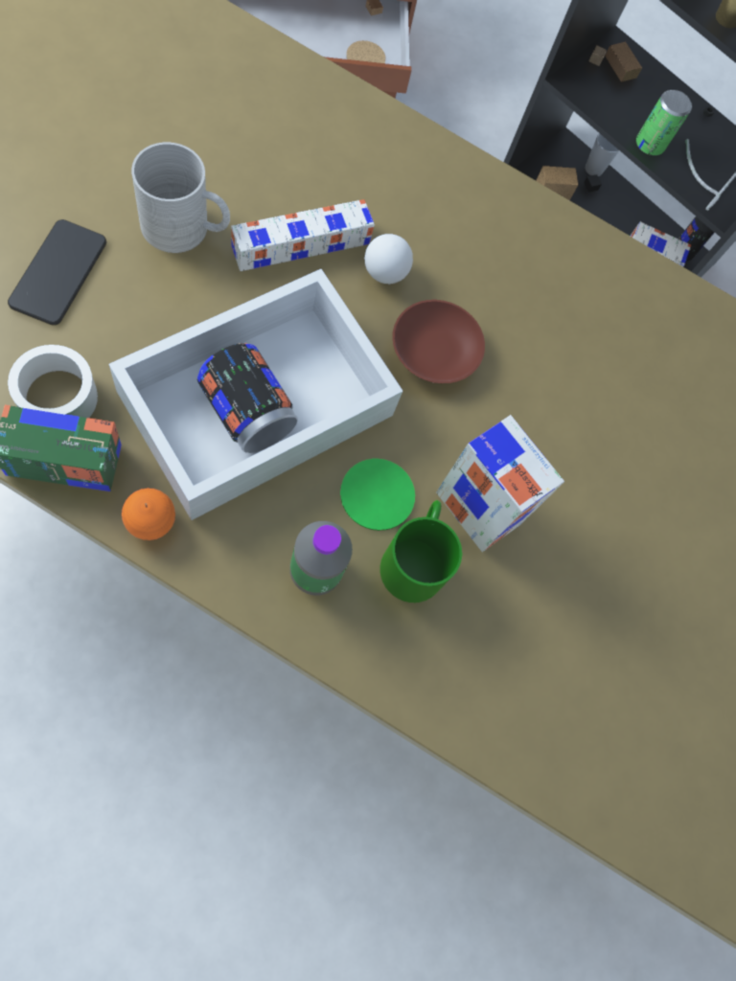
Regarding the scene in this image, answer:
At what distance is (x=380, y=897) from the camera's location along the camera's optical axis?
1.603 m

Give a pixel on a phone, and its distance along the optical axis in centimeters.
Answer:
[57,272], 116.1 centimeters

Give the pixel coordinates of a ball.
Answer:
(388, 259)

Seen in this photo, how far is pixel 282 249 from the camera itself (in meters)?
1.196

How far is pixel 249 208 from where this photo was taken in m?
1.248

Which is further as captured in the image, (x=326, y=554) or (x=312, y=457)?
(x=312, y=457)

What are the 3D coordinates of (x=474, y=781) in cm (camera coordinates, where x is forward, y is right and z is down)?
(103.9, 12.7, 34.6)

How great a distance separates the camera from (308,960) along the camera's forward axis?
1551 mm

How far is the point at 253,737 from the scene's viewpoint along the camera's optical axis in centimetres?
166.4

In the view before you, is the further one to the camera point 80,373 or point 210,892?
point 210,892

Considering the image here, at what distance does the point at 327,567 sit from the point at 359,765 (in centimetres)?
82.5

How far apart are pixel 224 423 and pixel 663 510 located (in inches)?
23.46

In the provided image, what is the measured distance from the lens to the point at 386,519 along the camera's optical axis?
111.6 cm

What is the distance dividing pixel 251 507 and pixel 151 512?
0.132 m

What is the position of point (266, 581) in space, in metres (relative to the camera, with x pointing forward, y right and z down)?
(1.070, -0.124, 0.112)

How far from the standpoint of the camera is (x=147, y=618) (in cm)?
171.0

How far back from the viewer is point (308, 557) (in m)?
0.977

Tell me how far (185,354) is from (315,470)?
0.222m
